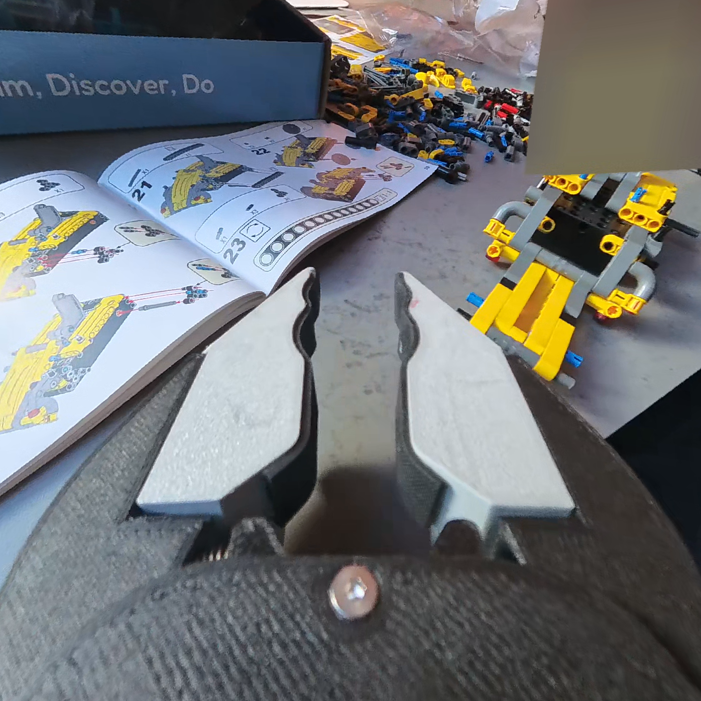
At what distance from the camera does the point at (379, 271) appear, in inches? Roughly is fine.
about 8 in

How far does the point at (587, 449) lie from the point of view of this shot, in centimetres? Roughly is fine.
about 7 cm

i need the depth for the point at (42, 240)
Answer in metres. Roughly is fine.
about 0.17 m

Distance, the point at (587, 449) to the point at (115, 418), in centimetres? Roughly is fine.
about 14 cm

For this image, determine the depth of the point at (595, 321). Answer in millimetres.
about 212 mm

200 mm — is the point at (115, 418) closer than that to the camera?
yes

